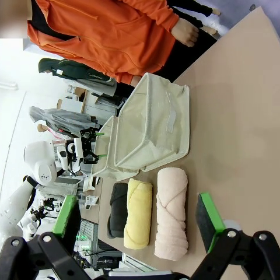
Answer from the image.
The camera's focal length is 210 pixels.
**Question:** Which object lies further away from the lens, point [148, 116] or point [270, 11]?
**Answer:** point [270, 11]

**Question:** What's the depth of the pink towel @ [171, 213] in this frame, in inches? Round it.
**Answer:** 18 inches

**Question:** What's the z-distance of point [68, 190] from the camera, in inches? Round it.
**Answer:** 107 inches

